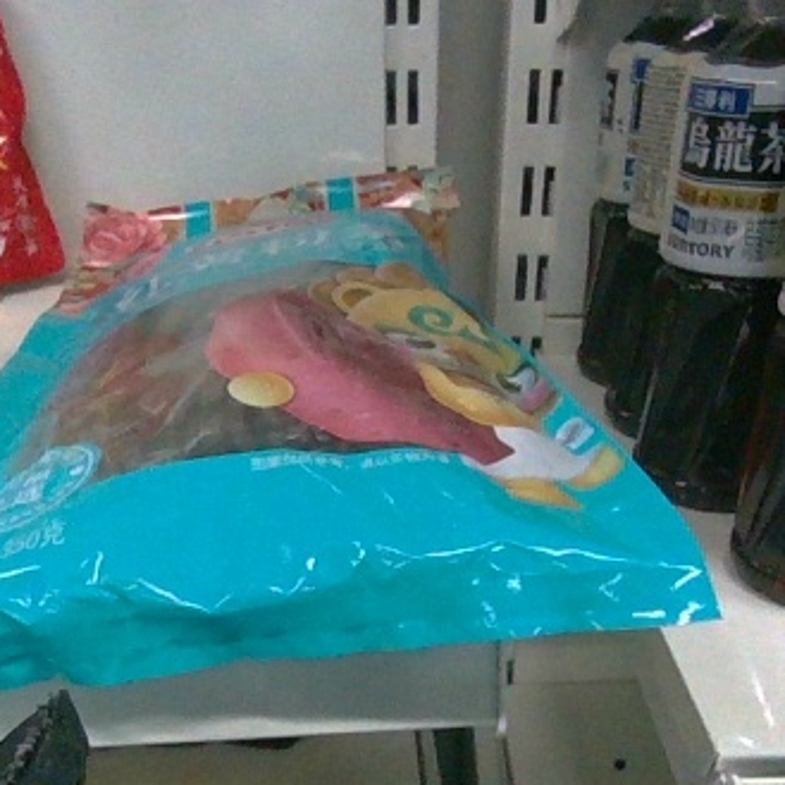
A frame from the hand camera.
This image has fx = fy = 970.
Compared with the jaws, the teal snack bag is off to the left.
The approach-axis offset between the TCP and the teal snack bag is 13.7 centimeters.
